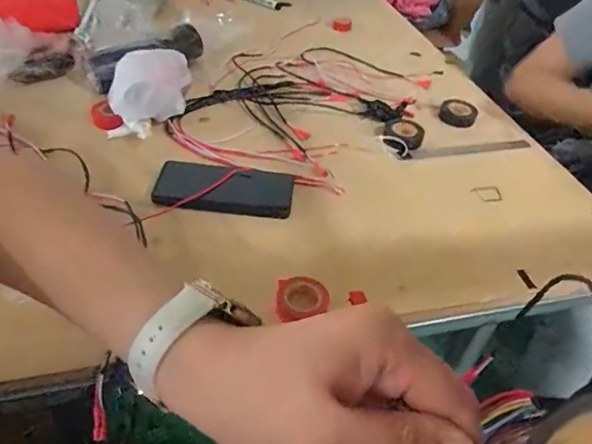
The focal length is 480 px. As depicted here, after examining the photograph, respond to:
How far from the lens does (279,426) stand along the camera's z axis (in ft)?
0.570

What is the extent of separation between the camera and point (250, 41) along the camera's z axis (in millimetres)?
931

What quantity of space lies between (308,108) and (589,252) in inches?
17.30

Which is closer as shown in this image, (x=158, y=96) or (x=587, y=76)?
(x=158, y=96)

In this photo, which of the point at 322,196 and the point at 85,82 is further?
the point at 85,82

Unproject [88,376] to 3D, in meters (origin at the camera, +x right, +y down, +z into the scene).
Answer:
(-0.184, 0.137, 0.425)

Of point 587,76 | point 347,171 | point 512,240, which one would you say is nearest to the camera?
point 512,240

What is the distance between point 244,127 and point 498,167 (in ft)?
1.242

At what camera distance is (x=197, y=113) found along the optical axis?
0.743 metres

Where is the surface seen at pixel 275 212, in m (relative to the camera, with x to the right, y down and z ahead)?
(-0.025, -0.012, 0.591)

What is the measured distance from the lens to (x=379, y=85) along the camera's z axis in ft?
2.827

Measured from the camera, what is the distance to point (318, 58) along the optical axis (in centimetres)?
92.4

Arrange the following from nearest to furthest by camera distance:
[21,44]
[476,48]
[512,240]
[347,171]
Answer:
[512,240], [347,171], [21,44], [476,48]

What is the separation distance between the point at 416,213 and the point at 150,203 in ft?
1.076

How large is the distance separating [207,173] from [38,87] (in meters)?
0.391

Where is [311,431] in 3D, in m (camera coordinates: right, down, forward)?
(0.005, 0.073, 0.167)

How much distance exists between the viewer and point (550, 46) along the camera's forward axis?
883 mm

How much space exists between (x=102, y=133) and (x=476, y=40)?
185.7 centimetres

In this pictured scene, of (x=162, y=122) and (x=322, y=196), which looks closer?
(x=322, y=196)

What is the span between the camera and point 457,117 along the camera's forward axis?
2.526 ft

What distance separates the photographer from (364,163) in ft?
2.213

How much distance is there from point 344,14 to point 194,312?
3.418 ft

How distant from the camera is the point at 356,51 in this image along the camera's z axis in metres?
1.031
